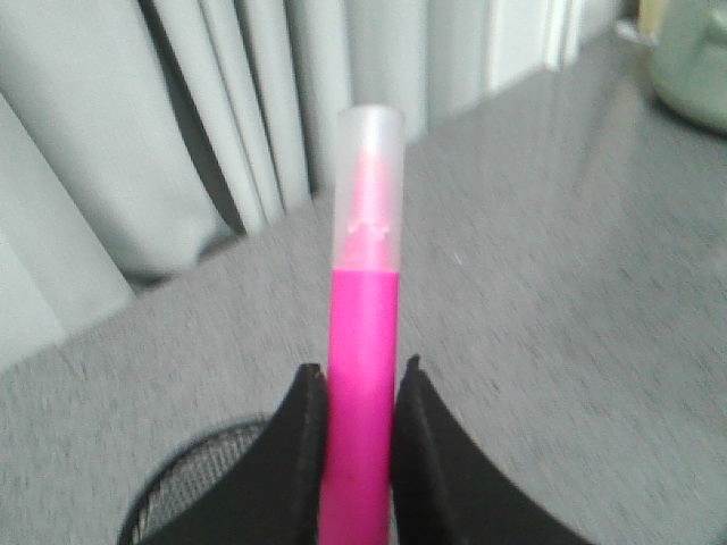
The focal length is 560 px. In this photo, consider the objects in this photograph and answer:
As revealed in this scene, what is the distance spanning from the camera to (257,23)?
41.1cm

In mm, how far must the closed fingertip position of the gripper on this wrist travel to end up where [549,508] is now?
215

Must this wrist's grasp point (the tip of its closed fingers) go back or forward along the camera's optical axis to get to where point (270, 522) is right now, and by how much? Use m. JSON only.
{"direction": "back", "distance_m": 0.053}

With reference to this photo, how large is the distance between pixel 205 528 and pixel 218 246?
471mm

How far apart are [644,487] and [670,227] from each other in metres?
0.245

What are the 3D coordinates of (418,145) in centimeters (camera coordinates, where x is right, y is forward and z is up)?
(5.8, 59.7, 11.1)

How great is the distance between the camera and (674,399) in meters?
0.330

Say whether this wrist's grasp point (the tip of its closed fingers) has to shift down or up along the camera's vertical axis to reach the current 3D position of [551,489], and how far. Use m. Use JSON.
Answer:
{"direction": "down", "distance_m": 0.091}

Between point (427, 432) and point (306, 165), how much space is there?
0.458 meters

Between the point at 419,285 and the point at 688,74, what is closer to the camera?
the point at 419,285

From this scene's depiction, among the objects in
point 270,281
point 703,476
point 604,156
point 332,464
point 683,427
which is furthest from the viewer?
point 604,156

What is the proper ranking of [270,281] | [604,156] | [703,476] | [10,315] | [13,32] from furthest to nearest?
[604,156] > [270,281] > [10,315] > [13,32] > [703,476]

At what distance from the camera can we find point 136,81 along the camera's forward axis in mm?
399

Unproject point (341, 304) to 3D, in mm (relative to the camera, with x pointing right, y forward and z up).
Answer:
(-4, 106, -10)

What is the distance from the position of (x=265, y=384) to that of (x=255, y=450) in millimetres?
288

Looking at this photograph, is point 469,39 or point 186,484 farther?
point 469,39

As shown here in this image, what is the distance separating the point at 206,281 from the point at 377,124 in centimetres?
35.8

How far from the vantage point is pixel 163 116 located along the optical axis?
16.70 inches

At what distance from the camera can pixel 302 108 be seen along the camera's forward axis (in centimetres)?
50.5

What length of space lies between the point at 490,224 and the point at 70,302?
0.329 metres

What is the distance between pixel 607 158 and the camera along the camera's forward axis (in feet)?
1.810

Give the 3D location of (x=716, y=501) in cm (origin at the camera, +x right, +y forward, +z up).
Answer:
(17.5, 28.1, -12.5)

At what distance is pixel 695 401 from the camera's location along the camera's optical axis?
0.328 meters

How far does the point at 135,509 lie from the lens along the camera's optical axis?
199mm

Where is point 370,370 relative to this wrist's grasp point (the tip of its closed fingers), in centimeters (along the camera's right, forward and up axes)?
(0.2, -1.4, 1.1)

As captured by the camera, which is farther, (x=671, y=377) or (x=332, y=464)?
(x=671, y=377)

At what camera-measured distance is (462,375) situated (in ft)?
1.163
